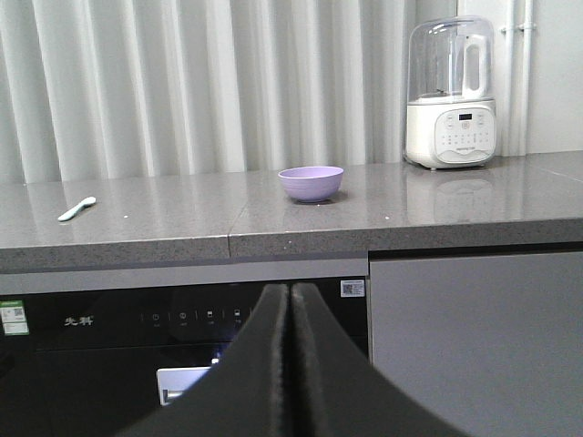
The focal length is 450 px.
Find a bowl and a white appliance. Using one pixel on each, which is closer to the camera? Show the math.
Bowl: pixel (306, 184), depth ≈ 85.2 cm
White appliance: pixel (450, 105), depth ≈ 108.2 cm
Compare the depths: 85.2 < 108.2
Answer: bowl
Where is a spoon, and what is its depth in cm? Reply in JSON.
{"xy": [87, 202], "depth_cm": 98.9}
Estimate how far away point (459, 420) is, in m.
0.824
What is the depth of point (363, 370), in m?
0.080
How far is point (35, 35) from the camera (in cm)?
132.8
